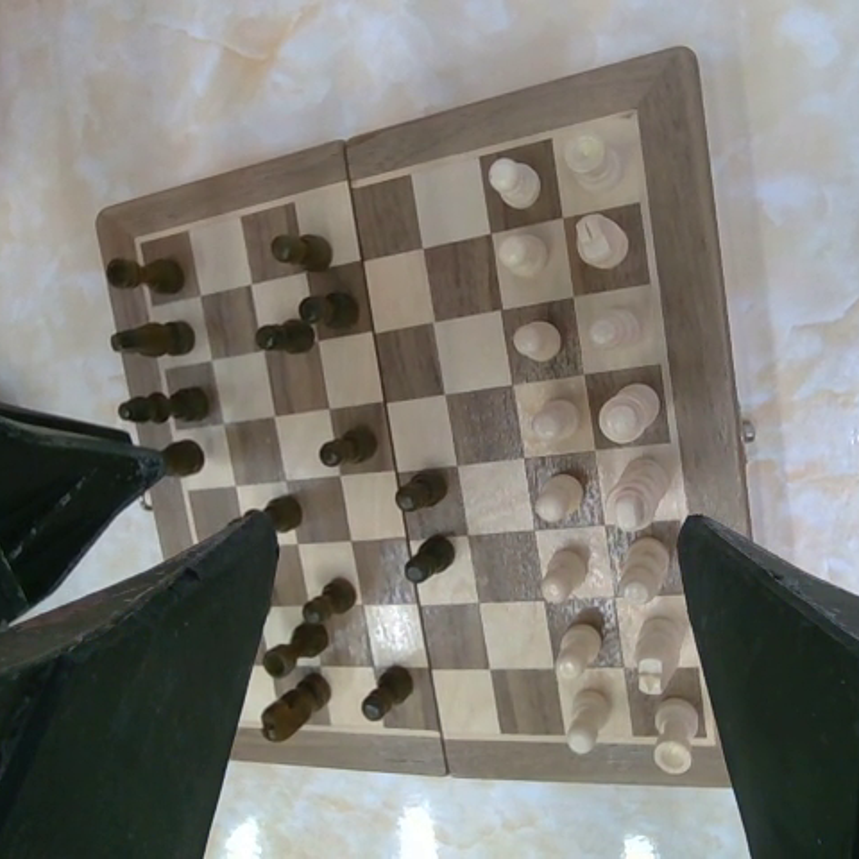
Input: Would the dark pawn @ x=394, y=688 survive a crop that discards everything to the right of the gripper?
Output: yes
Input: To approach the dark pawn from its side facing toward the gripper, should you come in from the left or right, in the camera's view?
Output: right
